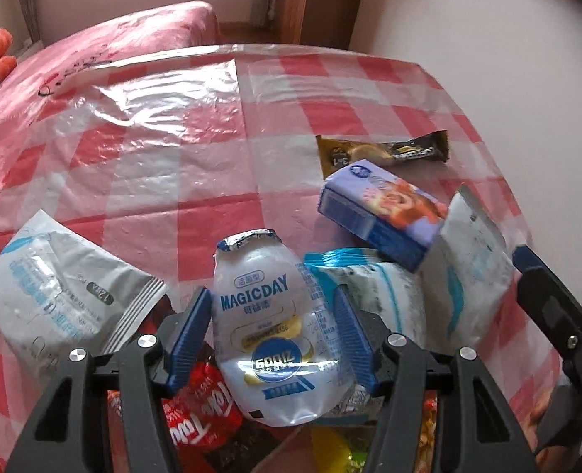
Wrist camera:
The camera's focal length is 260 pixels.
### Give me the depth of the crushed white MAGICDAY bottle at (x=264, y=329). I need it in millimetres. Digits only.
105

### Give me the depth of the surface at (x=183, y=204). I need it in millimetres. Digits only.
161

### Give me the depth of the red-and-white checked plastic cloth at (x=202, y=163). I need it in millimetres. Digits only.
178

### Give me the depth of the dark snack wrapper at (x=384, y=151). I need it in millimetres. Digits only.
194

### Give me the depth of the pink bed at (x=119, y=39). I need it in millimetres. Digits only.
539

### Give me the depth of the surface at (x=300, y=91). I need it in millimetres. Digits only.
238

